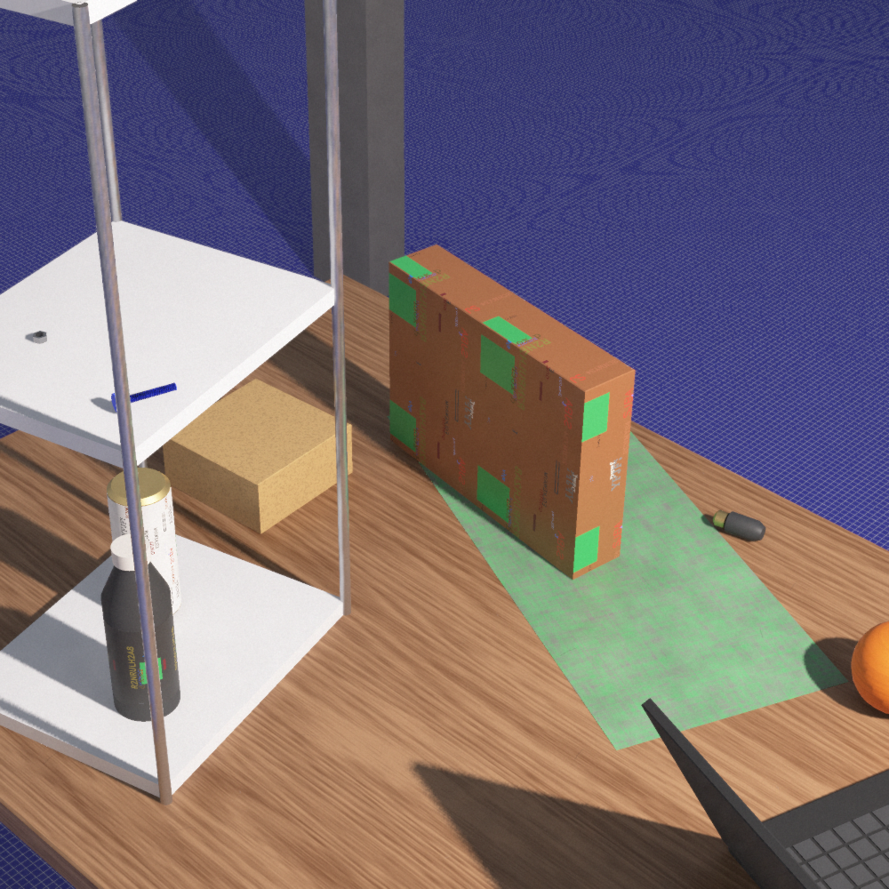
So how far away from us is the bottle @ [130, 636] in this picture?
Options: 2 feet | 5 feet

5 feet

How much extra distance from the camera does the box @ [256, 455] have compared with the point at [650, 879] in feet? Round it.

1 foot

Which is closer to the camera if you compare the plug @ [740, 525] and the bolt @ [148, 393]?
Options: the plug | the bolt

the bolt

How far off is the point at [808, 248] from whoever took this picture?
Options: 12 feet | 6 feet

12 feet

The point at [62, 685] — depth in feet? Round it.

5 feet

The point at [331, 552] is how far from the camera?
Options: 6 feet | 4 feet

6 feet

From this vantage point, how far off is the point at [60, 137]?
Options: 9 feet | 13 feet | 6 feet

13 feet

what depth is the point at [49, 823] at
Options: 9 feet | 2 feet | 5 feet

5 feet

